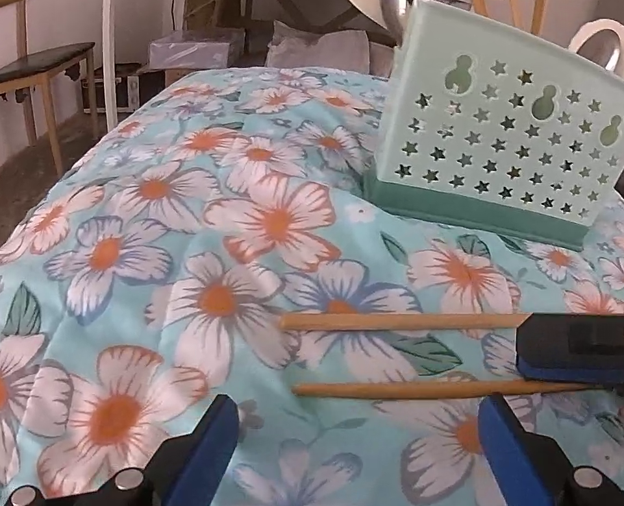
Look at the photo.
Compute the depth of the point at <268, 366> in camera coordinates.
149 mm.
How much distance lies between the point at <341, 368> and the point at <149, 194>, point to point?
145 mm.
Which sits further from the lens, the point at <341, 368> or the point at <259, 503>?
The point at <341, 368>.
distance camera the point at <336, 106>
366 mm.
Where along the depth axis is the point at <101, 313>, counting from the camera?
155 mm.
Not the pixel distance, the real one: how far is the point at <101, 313> from the point at <268, 366>?
77 mm.
Could you work out the distance between the point at <500, 192> and the point at <259, 503>?
239 mm.
